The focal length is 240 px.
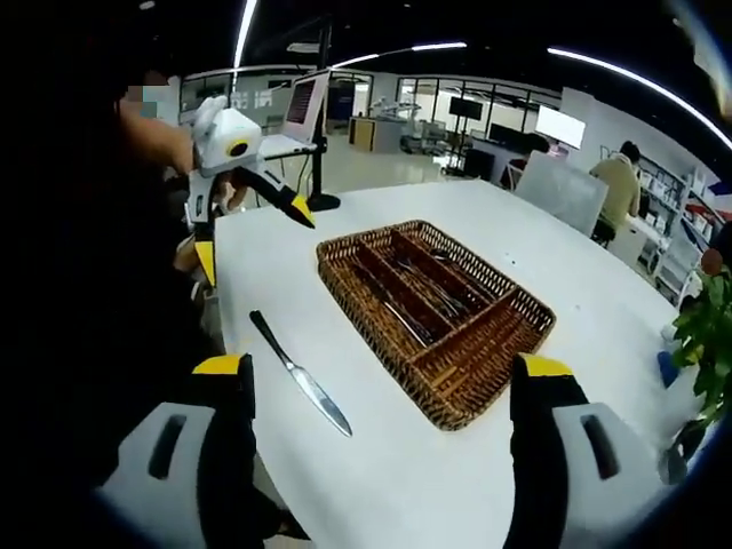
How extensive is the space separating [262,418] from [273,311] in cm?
16.8

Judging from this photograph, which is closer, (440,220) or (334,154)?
(440,220)

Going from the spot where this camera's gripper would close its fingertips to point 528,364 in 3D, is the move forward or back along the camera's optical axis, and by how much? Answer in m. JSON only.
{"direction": "back", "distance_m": 0.045}

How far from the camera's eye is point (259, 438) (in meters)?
0.179

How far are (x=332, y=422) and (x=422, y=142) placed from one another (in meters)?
5.848

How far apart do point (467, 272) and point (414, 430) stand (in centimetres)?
31.3

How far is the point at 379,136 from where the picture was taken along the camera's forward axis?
4.751 m

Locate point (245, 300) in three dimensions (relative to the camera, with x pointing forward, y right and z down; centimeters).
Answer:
(34.6, -21.8, 7.5)

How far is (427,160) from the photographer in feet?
16.419

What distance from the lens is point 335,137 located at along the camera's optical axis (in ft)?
20.537

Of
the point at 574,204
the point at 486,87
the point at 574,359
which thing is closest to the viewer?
the point at 574,359

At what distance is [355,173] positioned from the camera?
3.685 m

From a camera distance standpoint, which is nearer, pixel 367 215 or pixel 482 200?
pixel 367 215

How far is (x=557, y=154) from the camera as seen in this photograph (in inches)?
87.88

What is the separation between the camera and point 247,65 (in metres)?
4.031

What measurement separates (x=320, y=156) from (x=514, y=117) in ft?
18.655

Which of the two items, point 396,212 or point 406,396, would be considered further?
point 396,212

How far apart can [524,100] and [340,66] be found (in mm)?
4862

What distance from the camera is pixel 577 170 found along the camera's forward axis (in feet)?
2.549

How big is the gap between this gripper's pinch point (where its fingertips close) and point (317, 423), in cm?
17.3

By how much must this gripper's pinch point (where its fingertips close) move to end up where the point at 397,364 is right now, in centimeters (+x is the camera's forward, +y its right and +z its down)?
(12.9, 1.0, 7.1)

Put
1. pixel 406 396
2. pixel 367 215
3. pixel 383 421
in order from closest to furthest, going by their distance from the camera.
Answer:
pixel 383 421
pixel 406 396
pixel 367 215

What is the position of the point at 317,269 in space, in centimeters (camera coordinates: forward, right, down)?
(43.3, -11.3, 2.7)

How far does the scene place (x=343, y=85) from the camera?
5.278 metres

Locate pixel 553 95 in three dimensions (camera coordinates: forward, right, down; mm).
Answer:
(3479, 3941, -3601)

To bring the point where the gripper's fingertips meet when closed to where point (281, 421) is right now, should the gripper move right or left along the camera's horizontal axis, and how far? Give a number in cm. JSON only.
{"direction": "left", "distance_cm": 11.9}

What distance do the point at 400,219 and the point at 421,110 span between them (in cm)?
639.5
